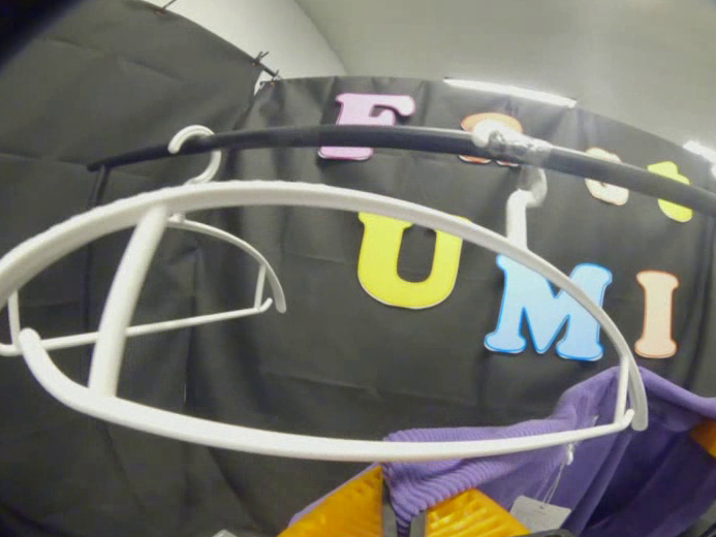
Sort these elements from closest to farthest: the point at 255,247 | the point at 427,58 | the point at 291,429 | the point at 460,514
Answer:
the point at 460,514 → the point at 291,429 → the point at 255,247 → the point at 427,58

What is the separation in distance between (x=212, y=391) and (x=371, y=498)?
1069 millimetres

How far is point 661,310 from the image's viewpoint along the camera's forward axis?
2.385 ft

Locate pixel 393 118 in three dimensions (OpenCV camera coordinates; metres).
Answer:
(0.109, -0.611, 1.060)

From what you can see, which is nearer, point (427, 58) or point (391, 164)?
point (391, 164)

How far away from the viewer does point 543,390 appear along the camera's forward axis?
2.550ft

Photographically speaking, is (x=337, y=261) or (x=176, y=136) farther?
(x=337, y=261)

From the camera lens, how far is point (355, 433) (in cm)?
85.3

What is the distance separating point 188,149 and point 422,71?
3.33 metres

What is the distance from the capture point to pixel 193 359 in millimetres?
991

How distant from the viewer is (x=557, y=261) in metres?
0.86

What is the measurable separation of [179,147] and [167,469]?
1.12m

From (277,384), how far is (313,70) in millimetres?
2573

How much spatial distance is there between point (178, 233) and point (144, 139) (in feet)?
1.26

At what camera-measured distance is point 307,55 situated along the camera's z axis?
205.2 cm

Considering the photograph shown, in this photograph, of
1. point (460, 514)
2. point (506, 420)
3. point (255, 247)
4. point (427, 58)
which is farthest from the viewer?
point (427, 58)

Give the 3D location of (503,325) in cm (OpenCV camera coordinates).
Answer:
(40.7, 18.0, 84.7)

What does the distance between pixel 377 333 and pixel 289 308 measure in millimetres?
280

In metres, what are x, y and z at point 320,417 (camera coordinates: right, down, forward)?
(-0.122, 0.498, 0.883)

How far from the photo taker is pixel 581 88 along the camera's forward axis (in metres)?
2.11

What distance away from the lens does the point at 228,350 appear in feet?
3.22

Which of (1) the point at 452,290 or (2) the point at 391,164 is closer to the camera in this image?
(1) the point at 452,290

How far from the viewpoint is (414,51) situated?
237.8 cm
